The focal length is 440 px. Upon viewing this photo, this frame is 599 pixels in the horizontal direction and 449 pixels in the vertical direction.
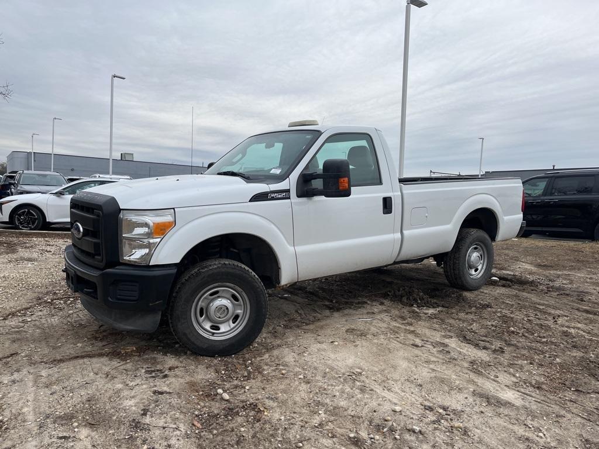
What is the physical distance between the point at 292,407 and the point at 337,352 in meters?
0.97

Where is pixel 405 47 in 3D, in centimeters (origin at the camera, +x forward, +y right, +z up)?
(1274, 304, 510)

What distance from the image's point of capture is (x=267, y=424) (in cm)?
275

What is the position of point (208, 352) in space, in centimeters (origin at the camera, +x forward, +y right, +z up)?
(364, -75, -105)

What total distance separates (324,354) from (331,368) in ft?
0.88

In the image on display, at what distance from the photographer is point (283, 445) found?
255 centimetres

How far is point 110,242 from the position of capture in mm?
3422

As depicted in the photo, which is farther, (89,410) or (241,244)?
(241,244)

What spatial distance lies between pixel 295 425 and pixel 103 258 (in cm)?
193

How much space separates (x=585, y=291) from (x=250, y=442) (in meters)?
5.48

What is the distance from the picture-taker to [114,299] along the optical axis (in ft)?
11.1

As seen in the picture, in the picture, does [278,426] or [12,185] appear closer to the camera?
[278,426]

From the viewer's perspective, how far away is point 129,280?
132 inches

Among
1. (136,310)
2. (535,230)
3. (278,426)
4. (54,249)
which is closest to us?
(278,426)

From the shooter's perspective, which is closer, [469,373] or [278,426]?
[278,426]

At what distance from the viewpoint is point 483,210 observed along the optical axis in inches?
246

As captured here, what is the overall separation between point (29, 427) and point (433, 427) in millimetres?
2442

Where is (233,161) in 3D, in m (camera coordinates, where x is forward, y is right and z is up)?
(4.90, -0.73, 0.70)

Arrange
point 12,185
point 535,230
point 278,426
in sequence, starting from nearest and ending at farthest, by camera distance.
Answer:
point 278,426 → point 535,230 → point 12,185

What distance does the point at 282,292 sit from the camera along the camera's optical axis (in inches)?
231

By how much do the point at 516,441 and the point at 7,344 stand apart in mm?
4107

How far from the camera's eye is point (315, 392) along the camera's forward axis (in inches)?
124

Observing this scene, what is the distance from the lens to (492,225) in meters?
6.37
